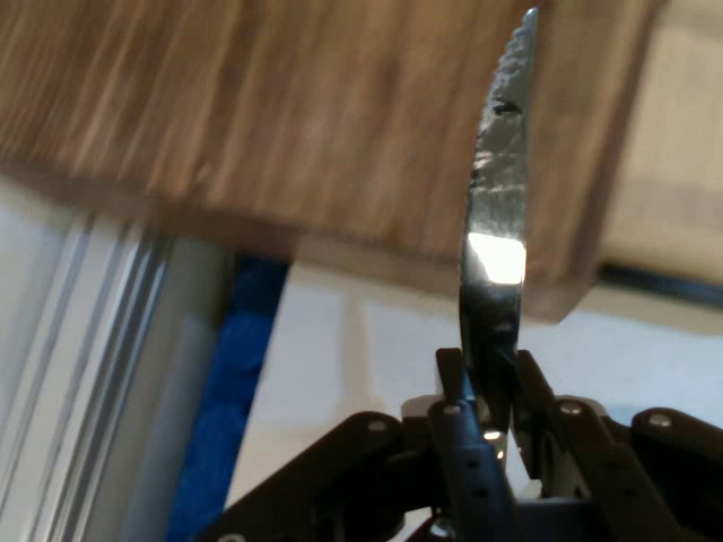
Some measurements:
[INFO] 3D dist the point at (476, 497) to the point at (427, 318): 36.1 centimeters
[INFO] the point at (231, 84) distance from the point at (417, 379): 22.1 centimeters
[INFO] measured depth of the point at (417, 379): 45.6 centimeters
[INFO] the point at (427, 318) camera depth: 46.2 centimeters
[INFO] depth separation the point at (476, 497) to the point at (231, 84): 27.4 centimeters
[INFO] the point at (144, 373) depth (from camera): 71.7 centimeters
